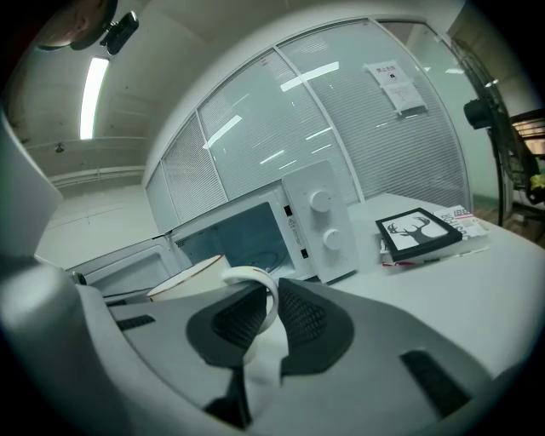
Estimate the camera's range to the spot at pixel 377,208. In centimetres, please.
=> 54.7
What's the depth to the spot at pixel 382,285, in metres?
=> 0.180
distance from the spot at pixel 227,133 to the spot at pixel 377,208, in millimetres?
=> 1318
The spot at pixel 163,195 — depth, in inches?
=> 70.2
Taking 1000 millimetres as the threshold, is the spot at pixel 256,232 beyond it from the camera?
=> No.
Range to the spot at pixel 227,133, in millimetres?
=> 1061
